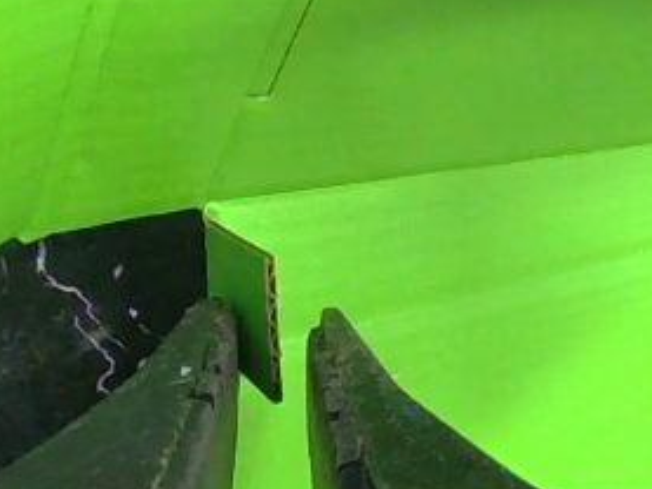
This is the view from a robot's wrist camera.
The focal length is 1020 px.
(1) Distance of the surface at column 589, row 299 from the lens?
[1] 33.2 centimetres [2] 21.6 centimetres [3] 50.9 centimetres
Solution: 2
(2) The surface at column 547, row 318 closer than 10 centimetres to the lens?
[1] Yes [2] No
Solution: 2
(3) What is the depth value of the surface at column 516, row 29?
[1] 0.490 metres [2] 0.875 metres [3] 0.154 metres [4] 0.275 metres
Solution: 3
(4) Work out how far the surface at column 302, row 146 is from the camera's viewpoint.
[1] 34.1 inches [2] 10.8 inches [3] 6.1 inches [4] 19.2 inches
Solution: 3
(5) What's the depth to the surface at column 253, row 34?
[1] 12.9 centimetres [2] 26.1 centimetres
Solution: 1
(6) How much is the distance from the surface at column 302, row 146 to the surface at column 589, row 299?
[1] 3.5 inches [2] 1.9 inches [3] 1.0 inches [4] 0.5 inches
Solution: 1
